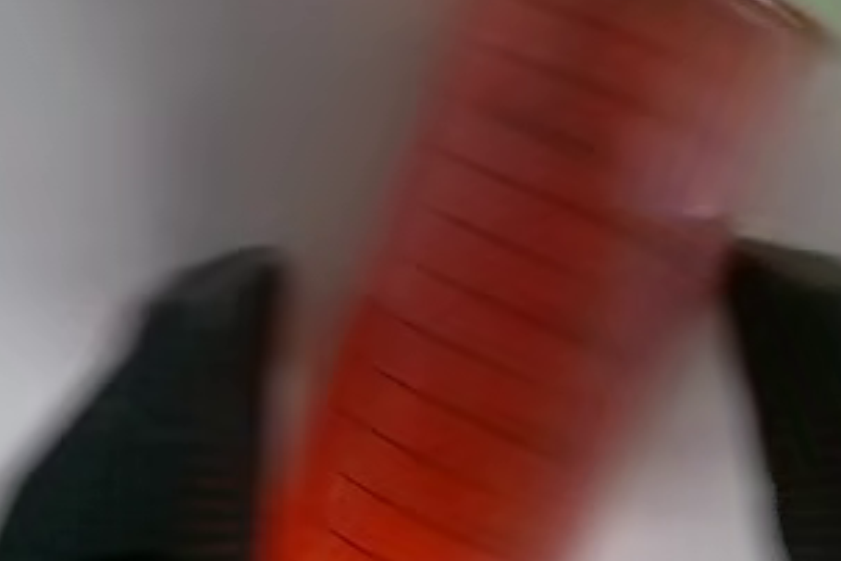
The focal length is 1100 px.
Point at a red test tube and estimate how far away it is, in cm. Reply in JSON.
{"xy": [553, 334], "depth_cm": 9.4}
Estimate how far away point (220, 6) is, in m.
0.11
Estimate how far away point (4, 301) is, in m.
0.11
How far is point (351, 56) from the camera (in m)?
0.10
